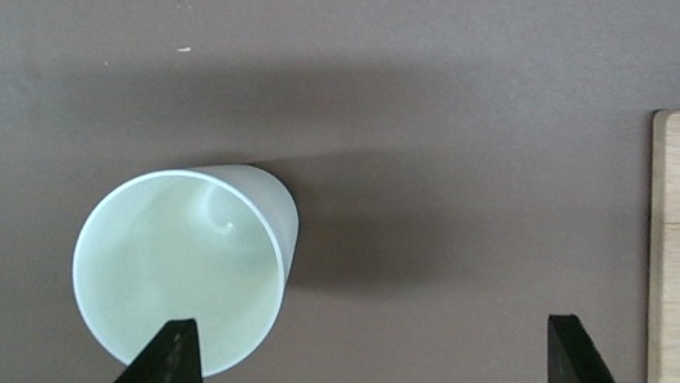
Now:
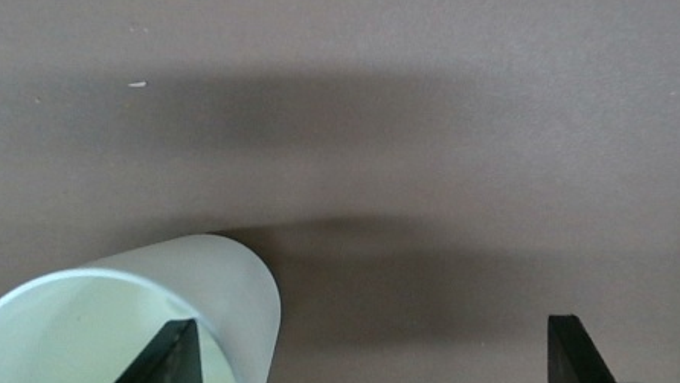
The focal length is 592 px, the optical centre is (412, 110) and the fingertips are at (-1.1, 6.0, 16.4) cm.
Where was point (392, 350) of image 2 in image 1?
[386, 254]
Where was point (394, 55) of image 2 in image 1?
[384, 26]
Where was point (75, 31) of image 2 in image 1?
[134, 8]
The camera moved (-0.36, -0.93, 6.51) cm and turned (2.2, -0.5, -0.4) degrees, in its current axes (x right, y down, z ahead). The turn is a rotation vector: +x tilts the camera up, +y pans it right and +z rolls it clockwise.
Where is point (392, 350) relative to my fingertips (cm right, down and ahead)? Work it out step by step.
Match in image 1: (386, 254)
Lens distortion: small
Corrected for the turn = (386, 254) rotated by (-2.2, 0.5, 0.4) degrees = (390, 278)
Disparity in y = 278 - 350 = -72 px
Pixels from centre = 278 - 110 = 168 px
Depth = (focal length * move down - pixels from centre * move ahead) / disparity = (592 * (-0.93) - 168 * 6.51) / (-72) = (-550.56 - 1093.68) / (-72) = -1644.24 / (-72) = 22.8 cm
Right of the camera = (x - centre x) * depth / focal length = (392 - 412) * 22.8 / 592 = -0.8 cm
Down from the camera = (y - centre y) * depth / focal length = (350 - 110) * 22.8 / 592 = 9.2 cm
From the fingertips = (right, down, depth) - fingertips = (-0.8, 9.2, 22.8) - (-1.1, 6.0, 16.4) = (0.3, 3.2, 6.4) cm
If I closed now, would that point be between the fingertips? no
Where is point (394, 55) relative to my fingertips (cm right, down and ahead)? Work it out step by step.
Match in image 1: (384, 26)
Lens distortion: small
Corrected for the turn = (384, 26) rotated by (-2.2, 0.5, 0.4) degrees = (390, 49)
Disparity in y = 49 - 55 = -6 px, too small to triangulate
Estimated depth: about 22.1 cm
Right of the camera = (x - centre x) * depth / focal length = (394 - 412) * 22.1 / 592 = -0.7 cm
Down from the camera = (y - centre y) * depth / focal length = (55 - 110) * 22.1 / 592 = -2.1 cm
From the fingertips = (right, down, depth) - fingertips = (-0.7, -2.1, 22.1) - (-1.1, 6.0, 16.4) = (0.4, -8.1, 5.7) cm
If I closed now, would that point be between the fingertips? no
